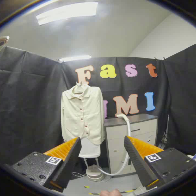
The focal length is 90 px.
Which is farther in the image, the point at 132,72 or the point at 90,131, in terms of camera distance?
the point at 132,72

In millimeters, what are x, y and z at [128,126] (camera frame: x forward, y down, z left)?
(680, 267, -254)

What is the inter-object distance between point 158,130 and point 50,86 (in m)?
1.767

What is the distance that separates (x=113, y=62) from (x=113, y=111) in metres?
0.812

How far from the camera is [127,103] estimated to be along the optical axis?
114.5 cm

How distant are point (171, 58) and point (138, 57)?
0.630 metres

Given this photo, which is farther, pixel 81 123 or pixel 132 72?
pixel 132 72

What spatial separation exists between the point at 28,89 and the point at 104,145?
104.2cm

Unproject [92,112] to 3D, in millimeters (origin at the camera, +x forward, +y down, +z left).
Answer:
(781, 150, 46)

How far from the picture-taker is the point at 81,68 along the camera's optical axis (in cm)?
118.4

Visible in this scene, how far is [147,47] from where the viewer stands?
4.917 feet

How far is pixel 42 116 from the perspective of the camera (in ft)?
2.543

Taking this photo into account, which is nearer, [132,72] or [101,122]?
[101,122]

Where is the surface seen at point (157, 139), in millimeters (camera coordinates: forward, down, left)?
(1148, 830, -1046)

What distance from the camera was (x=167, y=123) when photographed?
3.747ft

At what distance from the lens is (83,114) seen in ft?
2.573

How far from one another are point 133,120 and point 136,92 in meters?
0.533

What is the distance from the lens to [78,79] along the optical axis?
1.170 metres

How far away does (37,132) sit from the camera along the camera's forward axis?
0.664 metres

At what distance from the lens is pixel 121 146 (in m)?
0.724

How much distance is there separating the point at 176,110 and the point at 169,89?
0.427 meters
